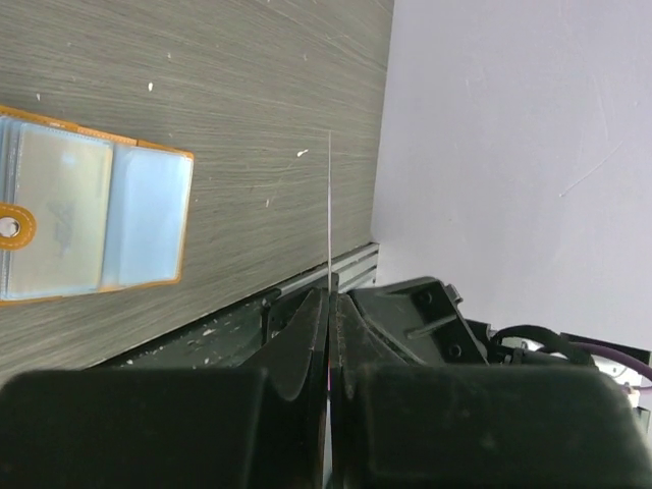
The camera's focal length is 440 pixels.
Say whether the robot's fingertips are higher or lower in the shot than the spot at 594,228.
In the shot, the robot's fingertips appear lower than the spot at 594,228.
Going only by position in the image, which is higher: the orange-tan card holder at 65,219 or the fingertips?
The orange-tan card holder at 65,219 is higher in the image.
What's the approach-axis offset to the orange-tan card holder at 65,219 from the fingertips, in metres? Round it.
0.09 metres ahead.
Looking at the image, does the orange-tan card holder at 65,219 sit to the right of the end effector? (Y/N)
N
